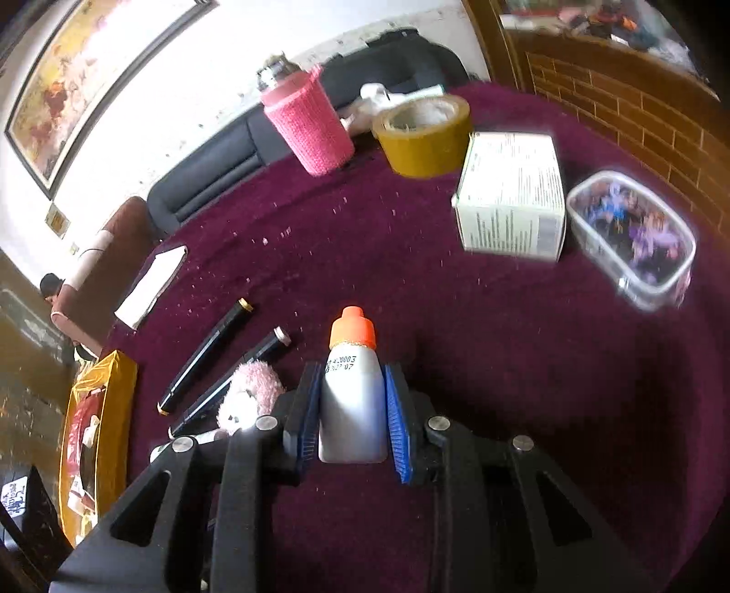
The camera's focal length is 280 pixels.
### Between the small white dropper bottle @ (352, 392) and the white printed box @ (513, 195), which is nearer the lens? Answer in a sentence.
The small white dropper bottle is nearer.

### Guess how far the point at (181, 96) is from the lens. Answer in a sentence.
It's roughly 102.7 centimetres from the lens.

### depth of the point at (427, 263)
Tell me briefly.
Looks like 19.2 centimetres.

